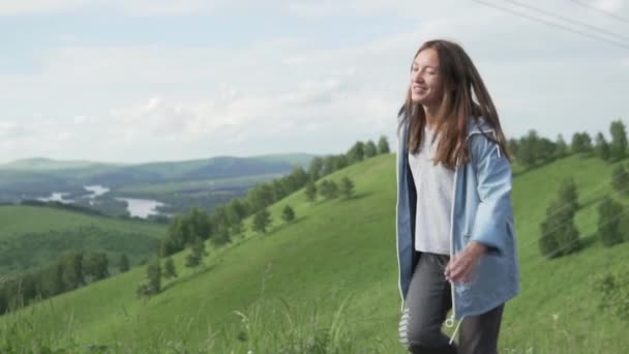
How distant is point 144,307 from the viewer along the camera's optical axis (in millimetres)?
4012

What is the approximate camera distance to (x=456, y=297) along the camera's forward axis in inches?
143

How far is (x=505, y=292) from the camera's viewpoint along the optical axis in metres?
3.71

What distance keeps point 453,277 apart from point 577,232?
73.2 m

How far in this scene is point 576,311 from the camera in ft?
196

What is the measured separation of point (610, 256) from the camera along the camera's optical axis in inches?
2719

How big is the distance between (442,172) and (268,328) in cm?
116

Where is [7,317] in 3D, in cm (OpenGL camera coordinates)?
(-146, -67, -398)

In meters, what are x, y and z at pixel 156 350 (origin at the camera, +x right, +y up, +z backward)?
(-0.74, -0.81, -3.91)

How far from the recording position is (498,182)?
3.60 m

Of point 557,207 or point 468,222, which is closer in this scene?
point 468,222

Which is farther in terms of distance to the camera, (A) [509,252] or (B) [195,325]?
(B) [195,325]

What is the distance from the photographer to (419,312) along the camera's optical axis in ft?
12.1

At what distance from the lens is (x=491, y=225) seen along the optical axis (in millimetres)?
3520

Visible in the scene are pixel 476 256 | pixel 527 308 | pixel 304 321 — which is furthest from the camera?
pixel 527 308

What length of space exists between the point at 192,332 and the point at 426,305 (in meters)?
1.19

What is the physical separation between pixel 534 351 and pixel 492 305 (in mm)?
1768

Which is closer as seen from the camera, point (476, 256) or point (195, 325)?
point (476, 256)

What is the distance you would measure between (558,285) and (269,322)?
65.9 m

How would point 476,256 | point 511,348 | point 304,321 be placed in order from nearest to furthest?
point 476,256 < point 304,321 < point 511,348

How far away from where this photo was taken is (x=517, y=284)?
378 cm

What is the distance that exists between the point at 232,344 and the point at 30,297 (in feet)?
3.51

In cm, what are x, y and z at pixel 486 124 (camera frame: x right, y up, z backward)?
(77, 23, -376)
